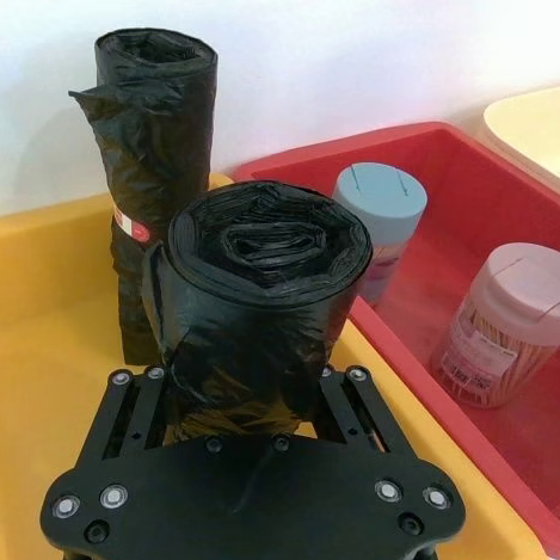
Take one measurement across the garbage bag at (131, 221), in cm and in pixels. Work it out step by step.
Physical size ≈ 14.7 cm
Edge pixels: (121, 336), (148, 29)
Apparent size = √((148 - 121)² + (336 - 29)²) = 308 px
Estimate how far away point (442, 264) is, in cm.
34.2
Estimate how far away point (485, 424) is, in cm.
25.3
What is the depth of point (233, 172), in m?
0.30
